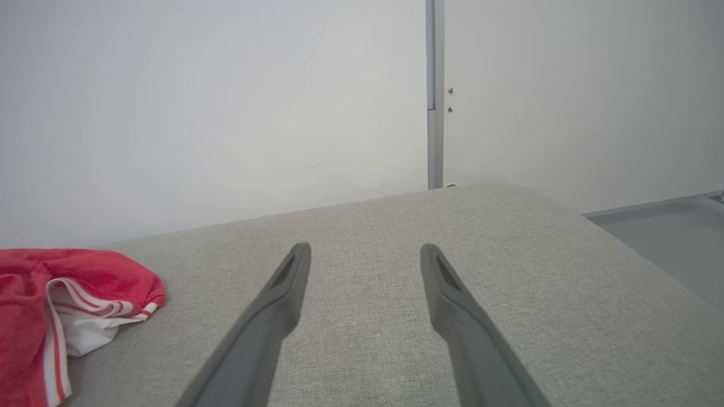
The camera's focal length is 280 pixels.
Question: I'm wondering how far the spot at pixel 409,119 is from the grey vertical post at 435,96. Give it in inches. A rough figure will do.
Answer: The actual distance between the grey vertical post at 435,96 and the spot at pixel 409,119 is close to 3 inches.

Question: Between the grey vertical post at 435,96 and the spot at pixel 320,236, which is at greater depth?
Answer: Between the grey vertical post at 435,96 and the spot at pixel 320,236, the more distant from the lens is the grey vertical post at 435,96.

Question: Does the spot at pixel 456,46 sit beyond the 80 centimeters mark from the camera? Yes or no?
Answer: no

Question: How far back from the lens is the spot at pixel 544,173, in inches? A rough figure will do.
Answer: The spot at pixel 544,173 lies at roughly 29 inches from the camera.

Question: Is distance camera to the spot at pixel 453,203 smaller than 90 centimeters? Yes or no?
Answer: yes

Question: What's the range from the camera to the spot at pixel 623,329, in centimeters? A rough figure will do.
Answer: The spot at pixel 623,329 lies at roughly 20 centimeters from the camera.

